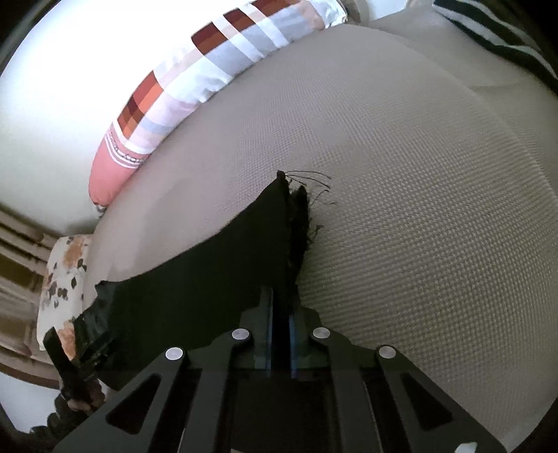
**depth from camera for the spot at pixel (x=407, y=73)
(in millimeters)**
149

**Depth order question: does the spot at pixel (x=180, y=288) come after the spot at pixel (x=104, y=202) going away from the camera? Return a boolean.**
false

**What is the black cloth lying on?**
A grey fabric surface

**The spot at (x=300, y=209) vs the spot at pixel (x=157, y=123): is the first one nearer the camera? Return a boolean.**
true

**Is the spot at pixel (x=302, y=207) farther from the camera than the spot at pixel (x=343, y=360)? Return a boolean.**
true

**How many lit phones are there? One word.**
Zero

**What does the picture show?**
A black gripper is over a black cloth on a grey fabric surface, with striped fabric items along the far edges.

